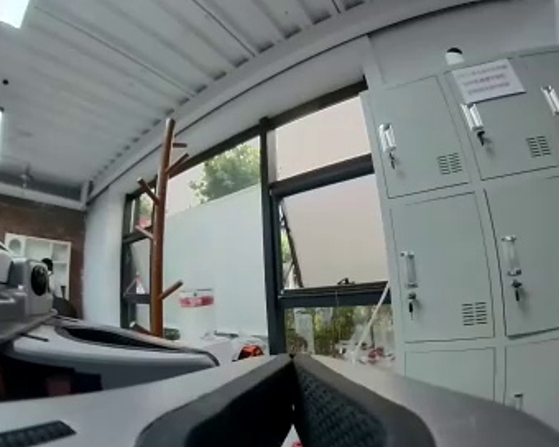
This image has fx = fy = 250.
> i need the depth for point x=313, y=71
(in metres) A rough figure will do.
1.6 meters
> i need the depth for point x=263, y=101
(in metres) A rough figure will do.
1.9 meters
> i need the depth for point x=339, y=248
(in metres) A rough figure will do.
1.7 meters
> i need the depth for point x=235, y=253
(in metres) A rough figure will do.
2.1 meters
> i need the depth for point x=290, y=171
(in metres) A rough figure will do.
2.0 meters
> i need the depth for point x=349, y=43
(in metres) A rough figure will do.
1.5 meters
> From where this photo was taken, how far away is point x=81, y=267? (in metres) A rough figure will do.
3.5 meters
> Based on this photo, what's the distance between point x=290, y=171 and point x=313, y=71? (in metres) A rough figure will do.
0.8 meters
